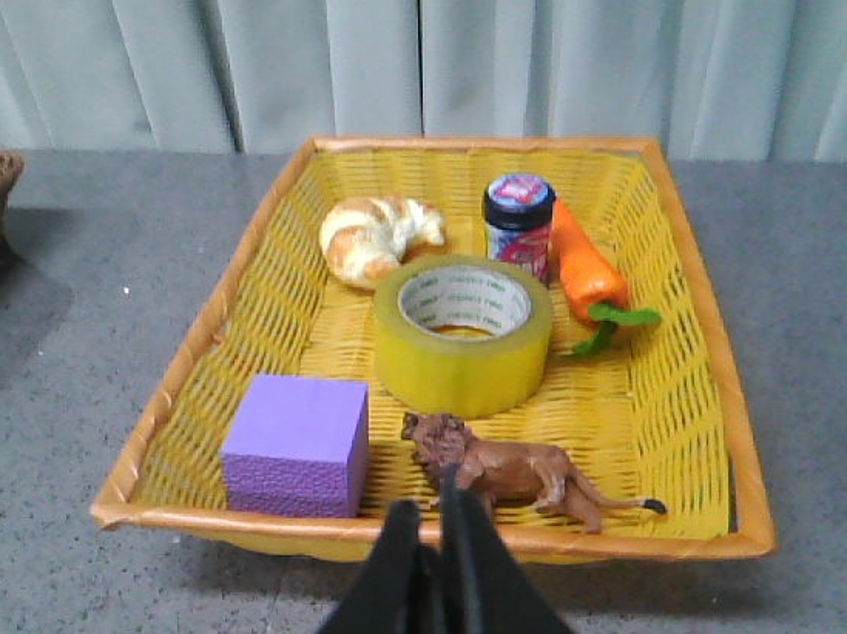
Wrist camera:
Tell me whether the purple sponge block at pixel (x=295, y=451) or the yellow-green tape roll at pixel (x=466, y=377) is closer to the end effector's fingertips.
purple sponge block
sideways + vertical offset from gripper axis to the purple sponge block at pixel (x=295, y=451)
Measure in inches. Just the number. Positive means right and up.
-2.5, -3.8
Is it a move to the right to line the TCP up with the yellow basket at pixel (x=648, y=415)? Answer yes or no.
yes
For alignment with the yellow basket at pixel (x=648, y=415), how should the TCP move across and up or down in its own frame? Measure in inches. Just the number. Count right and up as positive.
4.9, -4.6
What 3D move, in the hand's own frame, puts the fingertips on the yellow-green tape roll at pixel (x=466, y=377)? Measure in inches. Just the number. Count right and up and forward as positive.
0.8, -3.8, 11.8
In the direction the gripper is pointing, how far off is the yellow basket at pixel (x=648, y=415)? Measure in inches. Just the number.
11.6
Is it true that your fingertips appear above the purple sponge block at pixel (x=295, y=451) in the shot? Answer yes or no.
no
